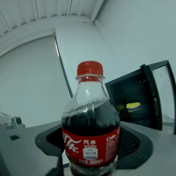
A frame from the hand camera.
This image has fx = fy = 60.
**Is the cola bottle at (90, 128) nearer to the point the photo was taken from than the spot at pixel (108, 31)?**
yes

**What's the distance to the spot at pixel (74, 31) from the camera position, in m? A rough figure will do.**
roughly 1.14 m

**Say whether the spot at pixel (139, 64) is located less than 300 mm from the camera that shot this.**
no

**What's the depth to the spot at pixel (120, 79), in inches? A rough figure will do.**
roughly 20 in

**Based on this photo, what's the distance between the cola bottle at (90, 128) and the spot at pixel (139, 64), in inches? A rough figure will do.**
roughly 47 in

